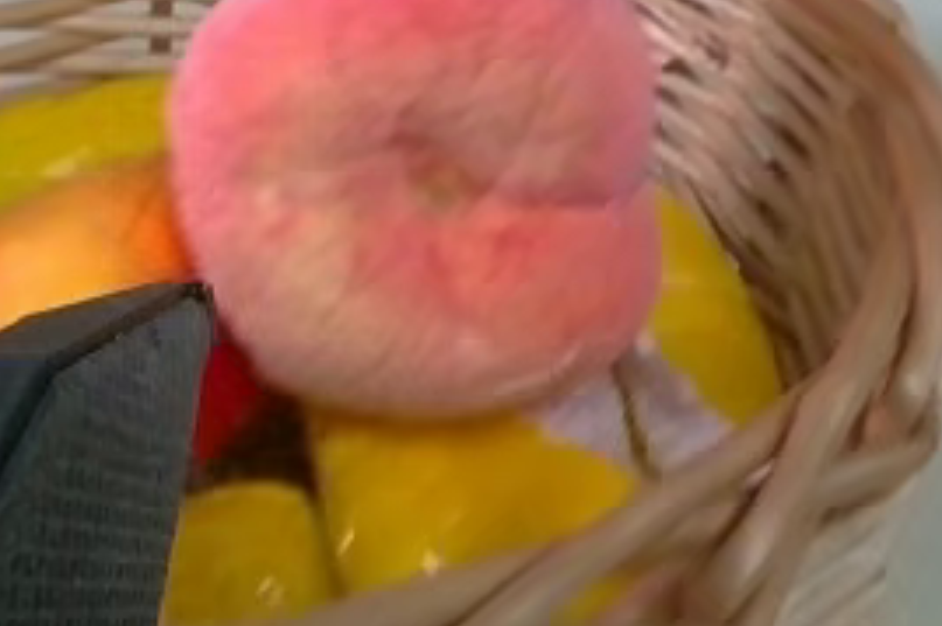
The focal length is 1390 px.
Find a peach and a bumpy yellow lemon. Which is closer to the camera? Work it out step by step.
Peach: at (414, 113), depth ≈ 15.8 cm
Bumpy yellow lemon: at (8, 155), depth ≈ 24.7 cm
Depths: 15.8 < 24.7
Closer to the camera: peach
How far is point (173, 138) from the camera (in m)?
0.165
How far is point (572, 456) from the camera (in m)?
0.180
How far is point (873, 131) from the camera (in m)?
0.180
